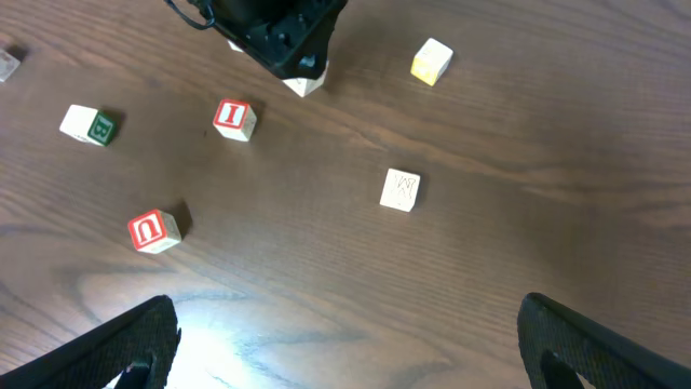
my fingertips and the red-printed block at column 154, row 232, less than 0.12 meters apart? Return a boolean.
False

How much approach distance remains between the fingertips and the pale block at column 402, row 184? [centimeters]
22.8 centimeters

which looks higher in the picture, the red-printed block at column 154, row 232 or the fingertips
The red-printed block at column 154, row 232

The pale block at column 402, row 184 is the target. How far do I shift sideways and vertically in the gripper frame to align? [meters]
0.054 meters right / 0.057 meters down

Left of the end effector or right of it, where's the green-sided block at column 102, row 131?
Left

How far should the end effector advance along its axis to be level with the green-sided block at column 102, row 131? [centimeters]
28.8 centimeters

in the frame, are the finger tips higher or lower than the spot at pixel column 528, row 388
Higher

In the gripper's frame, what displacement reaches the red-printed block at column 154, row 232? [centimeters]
17.3 centimeters left / 9.5 centimeters down / 20.2 centimeters forward

